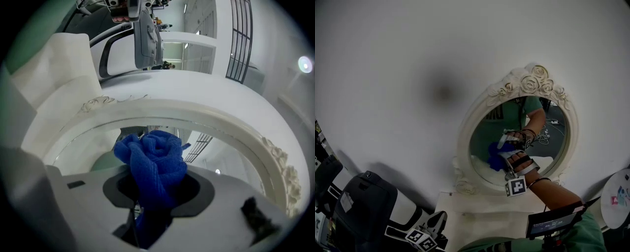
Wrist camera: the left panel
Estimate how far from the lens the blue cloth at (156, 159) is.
around 0.08 m
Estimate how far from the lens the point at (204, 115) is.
around 0.16 m
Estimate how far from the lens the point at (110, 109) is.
around 0.18 m
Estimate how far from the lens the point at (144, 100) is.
around 0.21 m
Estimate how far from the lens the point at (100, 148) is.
around 0.47 m
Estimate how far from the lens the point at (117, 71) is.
around 0.52 m
